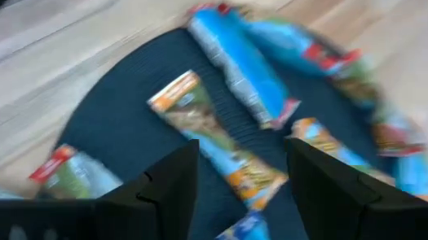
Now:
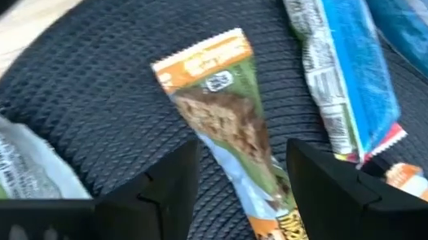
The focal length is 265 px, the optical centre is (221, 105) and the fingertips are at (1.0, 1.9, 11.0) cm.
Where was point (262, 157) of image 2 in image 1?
[220, 132]
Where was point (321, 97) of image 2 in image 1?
[242, 95]
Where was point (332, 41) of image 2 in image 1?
[236, 65]
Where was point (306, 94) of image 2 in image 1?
[233, 98]
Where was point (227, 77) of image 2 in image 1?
[190, 96]
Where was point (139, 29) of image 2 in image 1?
[136, 85]
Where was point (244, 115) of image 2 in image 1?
[205, 112]
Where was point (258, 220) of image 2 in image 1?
[232, 175]
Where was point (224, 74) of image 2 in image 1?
[188, 94]
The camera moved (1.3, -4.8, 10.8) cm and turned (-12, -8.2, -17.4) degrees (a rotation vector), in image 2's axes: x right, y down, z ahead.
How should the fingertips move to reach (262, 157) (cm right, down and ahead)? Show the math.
Same point in image 1: (220, 132)
Lens distortion: small
With the camera's turn undone = (220, 132) rotated by (12, 8.2, 17.4) degrees = (258, 81)
Shift in y = 81 - 157 = -76 px
Pixels from centre = 81 - 105 = -24 px
Depth = (focal length * move down - pixels from centre * move ahead) / shift = (265 * (-4.8) - (-24) * 10.8) / (-76) = (-1272 - (-259.2)) / (-76) = -1012.8 / (-76) = 13.3 cm
Right of the camera = (x - centre x) * depth / focal length = (262 - 221) * 13.3 / 265 = 2.1 cm
Down from the camera = (y - centre y) * depth / focal length = (157 - 105) * 13.3 / 265 = 2.6 cm
Offset = (right, down, depth) - fingertips = (2.1, 2.6, 13.3) - (1.0, 1.9, 11.0) = (1.1, 0.7, 2.3) cm
Between the fingers? no
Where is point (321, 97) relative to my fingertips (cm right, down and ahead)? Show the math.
Same point in image 1: (242, 95)
Lens distortion: small
With the camera's turn undone = (242, 95) rotated by (12, 8.2, 17.4) degrees = (292, 51)
Shift in y = 51 - 97 = -46 px
Pixels from centre = 51 - 105 = -54 px
Depth = (focal length * move down - pixels from centre * move ahead) / shift = (265 * (-4.8) - (-54) * 10.8) / (-46) = (-1272 - (-583.2)) / (-46) = -688.8 / (-46) = 15.0 cm
Right of the camera = (x - centre x) * depth / focal length = (321 - 221) * 15.0 / 265 = 5.7 cm
Down from the camera = (y - centre y) * depth / focal length = (97 - 105) * 15.0 / 265 = -0.5 cm
Offset = (right, down, depth) - fingertips = (5.7, -0.5, 15.0) - (1.0, 1.9, 11.0) = (4.7, -2.4, 4.0) cm
Between the fingers? no
